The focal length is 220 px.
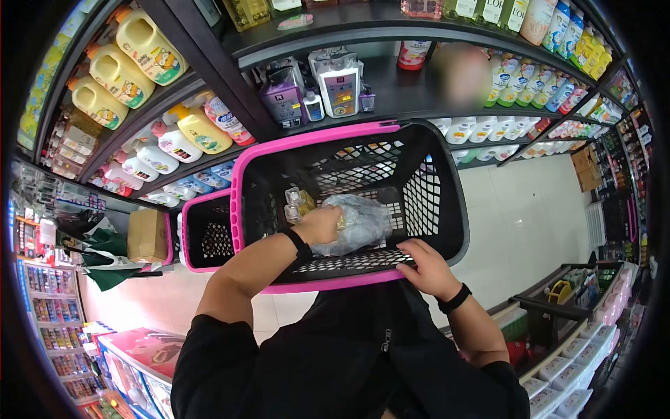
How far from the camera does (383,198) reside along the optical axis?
0.909m

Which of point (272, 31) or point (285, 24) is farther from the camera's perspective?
point (272, 31)

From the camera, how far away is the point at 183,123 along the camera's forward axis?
45.0 cm

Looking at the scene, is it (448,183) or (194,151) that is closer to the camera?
(448,183)

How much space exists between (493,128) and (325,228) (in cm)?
92.6

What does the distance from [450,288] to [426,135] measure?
37.3 cm

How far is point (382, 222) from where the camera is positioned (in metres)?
0.875

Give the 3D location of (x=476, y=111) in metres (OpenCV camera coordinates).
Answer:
(0.482, -0.324, 0.571)

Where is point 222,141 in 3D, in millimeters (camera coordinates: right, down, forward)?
(-356, -202, 584)

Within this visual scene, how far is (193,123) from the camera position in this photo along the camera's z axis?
18.20 inches

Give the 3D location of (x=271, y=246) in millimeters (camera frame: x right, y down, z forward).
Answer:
(-125, 79, 399)

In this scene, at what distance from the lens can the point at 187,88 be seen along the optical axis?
1.085ft

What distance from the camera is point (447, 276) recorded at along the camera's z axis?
0.352m

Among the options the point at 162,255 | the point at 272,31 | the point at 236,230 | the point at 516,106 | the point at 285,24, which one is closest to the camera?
the point at 285,24

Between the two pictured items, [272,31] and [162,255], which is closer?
[272,31]

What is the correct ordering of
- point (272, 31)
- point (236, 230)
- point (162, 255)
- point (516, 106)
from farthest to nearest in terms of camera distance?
point (162, 255)
point (516, 106)
point (236, 230)
point (272, 31)

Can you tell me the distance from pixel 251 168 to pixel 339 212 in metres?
0.300

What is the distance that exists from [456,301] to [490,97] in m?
0.632

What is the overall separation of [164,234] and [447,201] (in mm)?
1334

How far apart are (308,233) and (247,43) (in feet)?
1.427

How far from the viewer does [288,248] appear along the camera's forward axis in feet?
1.375

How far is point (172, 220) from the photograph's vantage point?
100.2 centimetres

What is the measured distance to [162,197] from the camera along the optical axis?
33.15 inches
